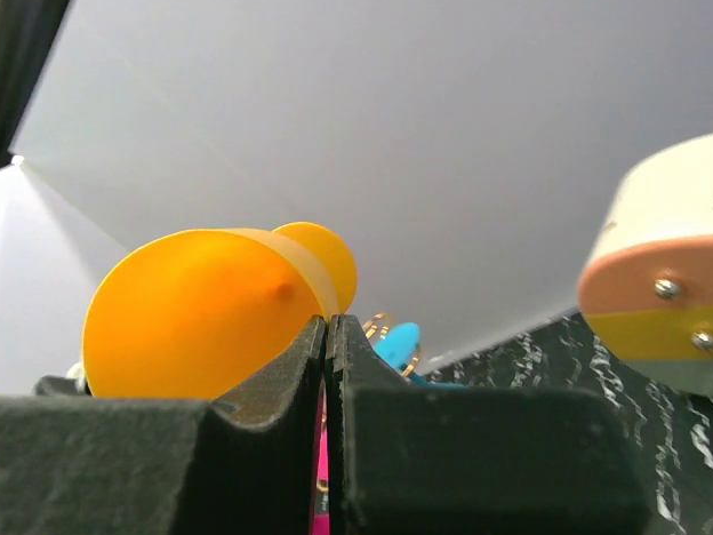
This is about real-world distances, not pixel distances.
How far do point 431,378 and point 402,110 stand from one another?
1.829ft

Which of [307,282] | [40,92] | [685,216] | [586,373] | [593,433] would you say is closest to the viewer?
[593,433]

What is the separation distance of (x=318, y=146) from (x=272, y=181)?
12.3 centimetres

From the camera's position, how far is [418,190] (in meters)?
0.789

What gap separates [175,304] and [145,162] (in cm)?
85.4

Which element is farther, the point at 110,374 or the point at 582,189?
the point at 582,189

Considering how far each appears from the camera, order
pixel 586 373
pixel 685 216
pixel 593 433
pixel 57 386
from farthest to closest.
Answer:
pixel 586 373 > pixel 685 216 > pixel 57 386 > pixel 593 433

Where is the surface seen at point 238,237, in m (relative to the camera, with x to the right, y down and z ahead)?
(-0.041, -0.010, 0.154)

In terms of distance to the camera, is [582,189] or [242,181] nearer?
[582,189]

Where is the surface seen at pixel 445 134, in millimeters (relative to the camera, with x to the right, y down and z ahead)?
(141, -212, 719)

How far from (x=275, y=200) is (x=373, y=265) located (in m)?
0.231

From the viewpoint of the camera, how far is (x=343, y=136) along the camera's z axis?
0.767 metres

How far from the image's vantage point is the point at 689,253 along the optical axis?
0.388 m

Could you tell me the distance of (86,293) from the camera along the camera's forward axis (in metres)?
0.940

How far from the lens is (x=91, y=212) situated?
100.6 centimetres

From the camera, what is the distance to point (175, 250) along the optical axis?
15.2 cm

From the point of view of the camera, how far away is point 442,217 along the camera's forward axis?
2.645ft

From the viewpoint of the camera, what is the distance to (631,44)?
1.899ft

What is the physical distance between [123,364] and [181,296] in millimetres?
30

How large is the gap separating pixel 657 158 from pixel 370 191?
0.445 metres

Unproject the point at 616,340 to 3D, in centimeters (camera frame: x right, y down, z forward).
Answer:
(29.9, 8.3, 51.4)

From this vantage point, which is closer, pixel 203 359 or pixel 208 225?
pixel 203 359

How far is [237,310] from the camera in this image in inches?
6.41
